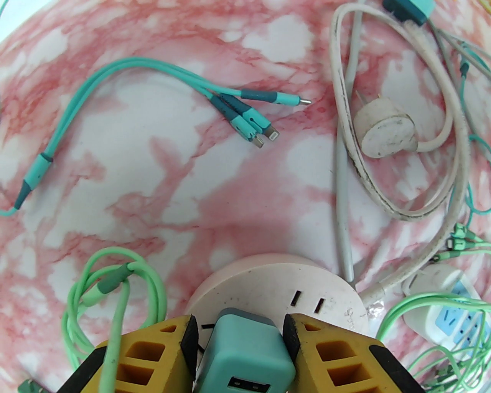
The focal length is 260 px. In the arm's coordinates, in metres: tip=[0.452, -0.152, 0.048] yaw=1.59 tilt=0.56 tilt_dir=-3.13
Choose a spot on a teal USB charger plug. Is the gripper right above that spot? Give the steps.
Teal USB charger plug: at (245, 357)
Where the gripper would land: (224, 317)
Offset right in the image ~ 0.006 m
Offset up in the image ~ 0.000 m
Image right, in the arm's axes = (cos(yaw), sin(yaw)) = (cos(1.59), sin(1.59)) = (-0.019, 1.000)
Image up, in the arm's axes = (-sin(yaw), cos(yaw)) = (-1.000, -0.019)
Move = offset right * image right + offset up * image up = 0.006 * (-0.019, 1.000) + 0.000 * (-1.000, -0.019) = (0.000, 0.006) m
New position = tip + move = (0.452, -0.152) + (0.000, 0.006) = (0.452, -0.146) m
Distance to move = sqrt(0.000**2 + 0.006**2) = 0.006 m
Lined up (within 0.02 m)? 0.006 < 0.02, so yes
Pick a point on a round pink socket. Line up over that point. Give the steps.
Round pink socket: at (276, 280)
Where the gripper would land: (224, 317)
Offset right in the image ~ 0.022 m
Offset up in the image ~ 0.013 m
Image right, in the arm's axes = (cos(yaw), sin(yaw)) = (cos(1.59), sin(1.59)) = (-0.019, 1.000)
Image up, in the arm's axes = (-sin(yaw), cos(yaw)) = (-1.000, -0.019)
Move = offset right * image right + offset up * image up = 0.022 * (-0.019, 1.000) + 0.013 * (-1.000, -0.019) = (-0.013, 0.022) m
New position = tip + move = (0.452, -0.152) + (-0.013, 0.022) = (0.439, -0.130) m
Distance to move = sqrt((-0.013)**2 + 0.022**2) = 0.026 m
Already lined up (within 0.02 m)? 0.026 >= 0.02, so no
